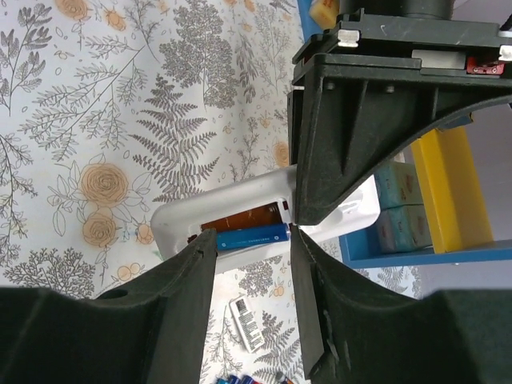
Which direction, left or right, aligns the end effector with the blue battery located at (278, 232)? right
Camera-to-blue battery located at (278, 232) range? 0.17 metres
